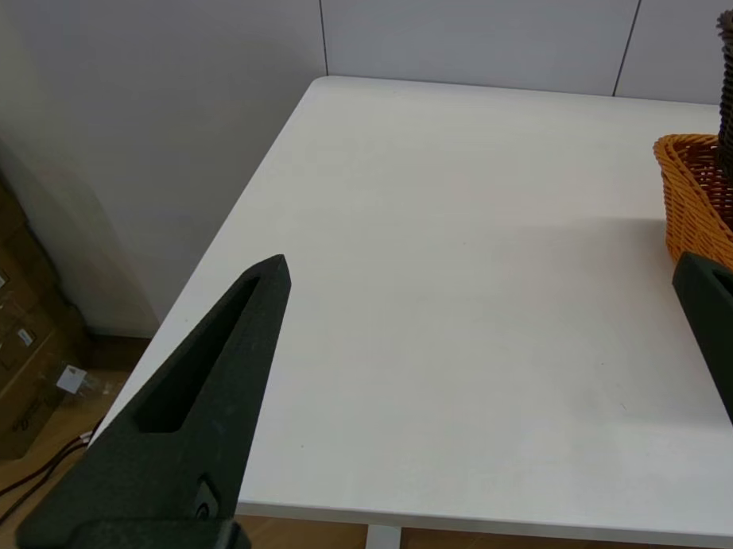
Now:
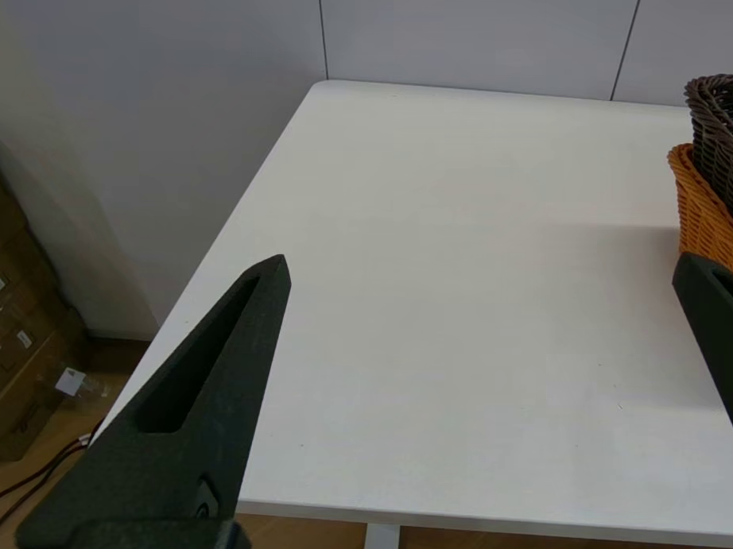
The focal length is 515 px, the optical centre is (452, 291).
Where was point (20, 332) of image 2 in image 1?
[20, 330]
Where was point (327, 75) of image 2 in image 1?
[327, 70]
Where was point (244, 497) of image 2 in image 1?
[242, 498]
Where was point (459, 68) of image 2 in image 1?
[460, 65]
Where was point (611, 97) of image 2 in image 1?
[614, 93]
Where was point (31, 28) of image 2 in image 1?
[29, 24]
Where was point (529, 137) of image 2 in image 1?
[530, 134]
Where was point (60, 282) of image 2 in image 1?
[60, 280]
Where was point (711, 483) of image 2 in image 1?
[711, 484]
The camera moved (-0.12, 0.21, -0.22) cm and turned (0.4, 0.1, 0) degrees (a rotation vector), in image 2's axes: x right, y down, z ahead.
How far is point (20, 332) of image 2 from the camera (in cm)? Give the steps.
In image 1: (20, 330)
Lens distortion: small
Corrected for the turn = (20, 330) rotated by (-0.4, -0.1, 0) degrees = (18, 334)
Disparity in x = 18 − 20 = -2 px, too small to triangulate
Depth ≈ 96.3 cm
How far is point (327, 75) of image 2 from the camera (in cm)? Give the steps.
In image 1: (327, 70)
Lens distortion: small
Corrected for the turn = (327, 70) rotated by (-0.4, -0.1, 0) degrees = (326, 74)
Disparity in x = 326 − 327 = -1 px, too small to triangulate
Depth ≈ 69.8 cm
